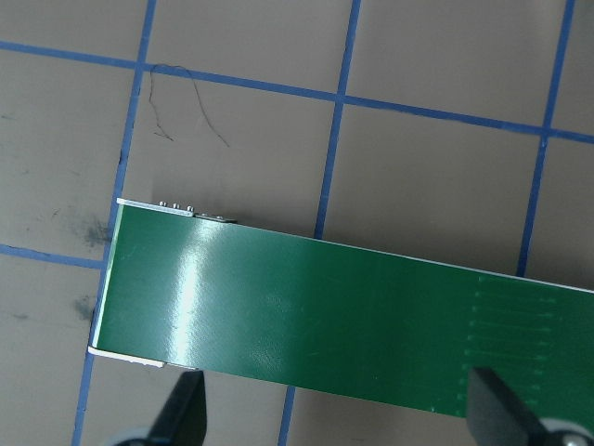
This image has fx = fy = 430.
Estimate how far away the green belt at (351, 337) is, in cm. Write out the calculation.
Actual size ≈ 14.7 cm
Edge pixels: (341, 394), (367, 250)
Size in the image = √((367 - 341)² + (394 - 250)²) = 146 px
Depth = focal length · actual size / size in the image = 430 · 14.7 / 146 = 43.3 cm
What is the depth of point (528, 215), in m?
0.502
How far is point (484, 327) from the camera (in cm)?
42.7
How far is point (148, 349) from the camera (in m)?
0.436
